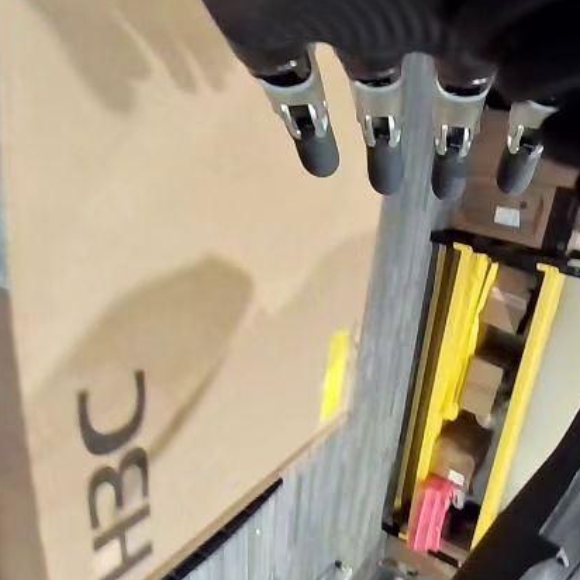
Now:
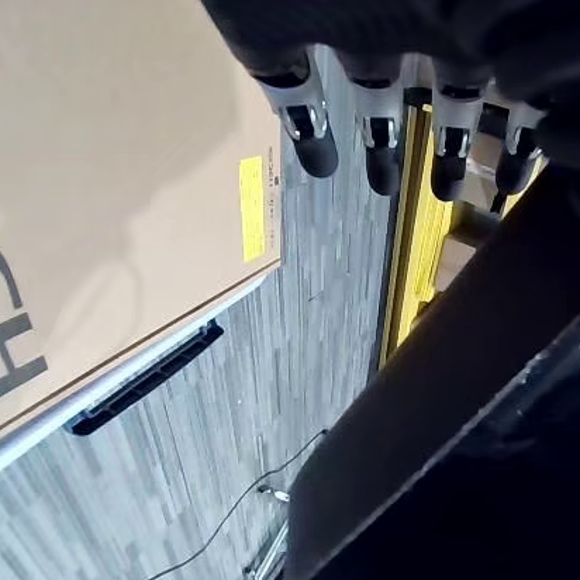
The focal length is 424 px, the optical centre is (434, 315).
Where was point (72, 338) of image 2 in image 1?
[177, 518]
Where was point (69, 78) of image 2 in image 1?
[227, 296]
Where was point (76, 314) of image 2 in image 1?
[186, 495]
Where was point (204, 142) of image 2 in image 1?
[308, 325]
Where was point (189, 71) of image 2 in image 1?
[308, 272]
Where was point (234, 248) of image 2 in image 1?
[313, 409]
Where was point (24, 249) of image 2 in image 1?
[163, 443]
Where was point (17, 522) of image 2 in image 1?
out of view
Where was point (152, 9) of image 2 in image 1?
[292, 233]
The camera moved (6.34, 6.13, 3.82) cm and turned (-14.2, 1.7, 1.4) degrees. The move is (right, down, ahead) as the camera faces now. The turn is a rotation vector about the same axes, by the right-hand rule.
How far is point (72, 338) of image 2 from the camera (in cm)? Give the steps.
In image 1: (177, 518)
Lens distortion: small
Corrected for the turn = (177, 518) rotated by (14.2, -1.7, -1.4) degrees = (185, 408)
Shift in x = 185 − 72 = 113 px
Pixels from centre = 185 − 434 = -249 px
Depth = (focal length × move right − pixels from centre × move ahead) / shift = (424 × 6.34 − (-249) × 3.82) / 113 = (2688.16 − (-951.18)) / 113 = 3639.34 / 113 = 32.2 cm
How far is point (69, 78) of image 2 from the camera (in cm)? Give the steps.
In image 1: (227, 296)
Lens distortion: too large to triangulate
Estimated depth ≈ 26.0 cm
